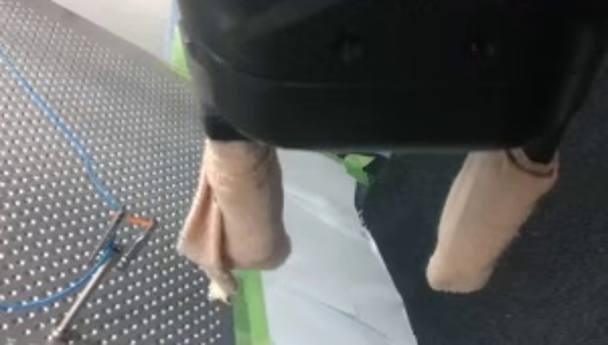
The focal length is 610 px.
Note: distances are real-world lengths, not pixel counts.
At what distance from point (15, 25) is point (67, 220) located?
0.38m

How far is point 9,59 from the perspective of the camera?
85.5cm

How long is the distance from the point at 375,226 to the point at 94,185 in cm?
57.3

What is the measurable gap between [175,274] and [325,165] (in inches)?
21.87

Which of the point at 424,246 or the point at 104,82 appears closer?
the point at 104,82

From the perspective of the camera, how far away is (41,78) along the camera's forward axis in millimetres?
871

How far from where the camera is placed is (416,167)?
1128 mm

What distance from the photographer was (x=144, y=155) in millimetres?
880

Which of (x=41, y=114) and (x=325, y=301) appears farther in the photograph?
(x=325, y=301)

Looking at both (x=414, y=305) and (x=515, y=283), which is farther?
(x=414, y=305)

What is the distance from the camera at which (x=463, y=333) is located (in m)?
0.92

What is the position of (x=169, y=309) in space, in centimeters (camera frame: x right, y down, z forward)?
(-15.1, 15.3, 68.9)

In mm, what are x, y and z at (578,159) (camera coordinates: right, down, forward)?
(410, -20, 908)

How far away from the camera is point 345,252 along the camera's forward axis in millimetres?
1036

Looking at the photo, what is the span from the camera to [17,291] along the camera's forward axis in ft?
1.95

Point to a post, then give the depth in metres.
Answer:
(90,283), 0.549 metres

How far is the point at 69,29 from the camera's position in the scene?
1.01 meters

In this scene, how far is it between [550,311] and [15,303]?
0.64 meters
